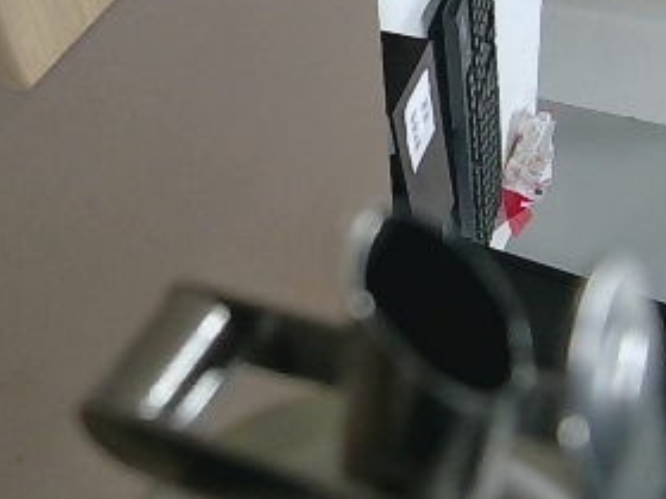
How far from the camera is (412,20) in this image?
3.333ft

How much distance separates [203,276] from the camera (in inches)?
21.36

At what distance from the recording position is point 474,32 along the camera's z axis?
1106 millimetres

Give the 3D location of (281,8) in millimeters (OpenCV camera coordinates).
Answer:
(-25, -120, 537)

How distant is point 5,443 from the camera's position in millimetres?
428

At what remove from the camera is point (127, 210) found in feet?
1.508

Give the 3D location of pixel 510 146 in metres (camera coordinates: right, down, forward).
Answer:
(0.240, -0.141, 1.506)

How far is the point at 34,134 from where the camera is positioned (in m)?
0.387

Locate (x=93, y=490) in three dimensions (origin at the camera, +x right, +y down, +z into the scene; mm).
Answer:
(-108, 109, 502)

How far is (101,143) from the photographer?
0.427m

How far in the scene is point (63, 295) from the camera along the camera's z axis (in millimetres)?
433

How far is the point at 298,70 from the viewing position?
0.577m

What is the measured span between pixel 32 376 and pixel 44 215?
68 millimetres
